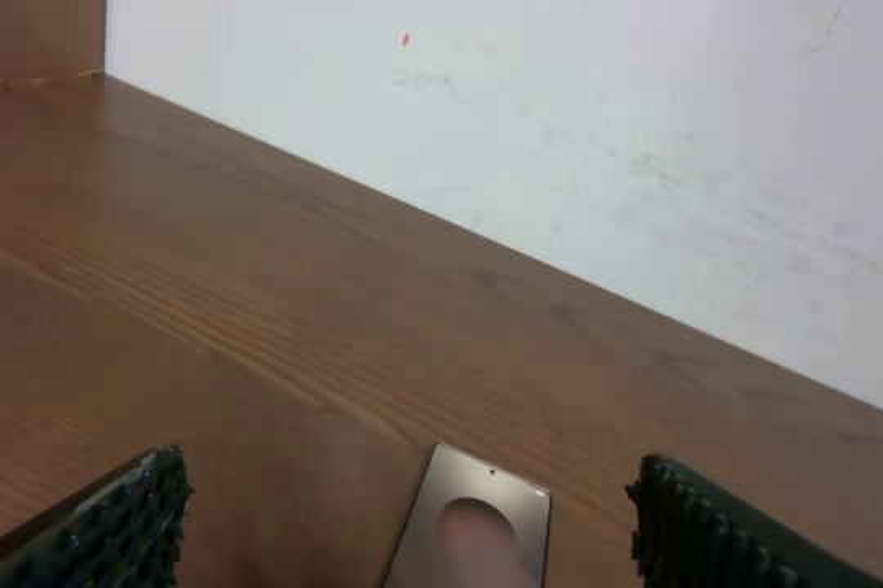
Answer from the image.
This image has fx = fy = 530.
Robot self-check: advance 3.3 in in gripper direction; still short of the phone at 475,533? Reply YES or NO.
YES
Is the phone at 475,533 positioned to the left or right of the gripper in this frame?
right
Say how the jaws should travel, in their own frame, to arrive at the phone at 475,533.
right by 1.1 in, down by 6.7 in, forward by 5.1 in
